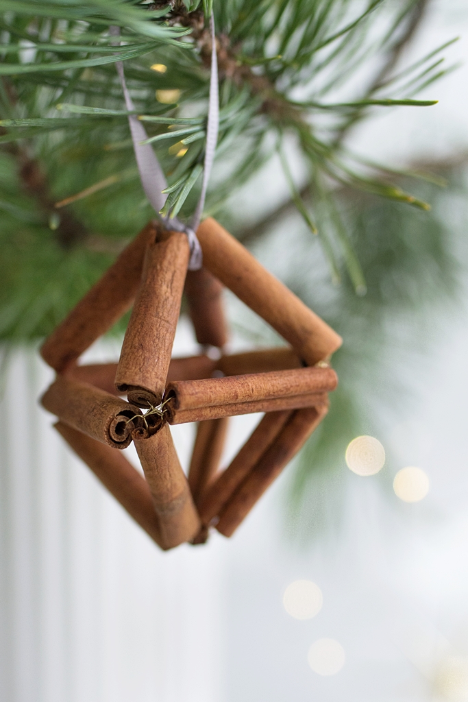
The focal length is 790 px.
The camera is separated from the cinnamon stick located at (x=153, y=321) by 11 inches.
